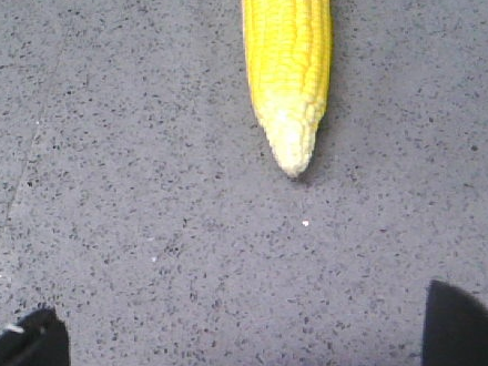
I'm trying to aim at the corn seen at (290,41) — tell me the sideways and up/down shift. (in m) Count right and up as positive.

0.021, 0.046

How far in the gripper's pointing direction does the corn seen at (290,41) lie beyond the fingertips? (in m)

0.188

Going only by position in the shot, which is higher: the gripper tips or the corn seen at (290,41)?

the corn seen at (290,41)

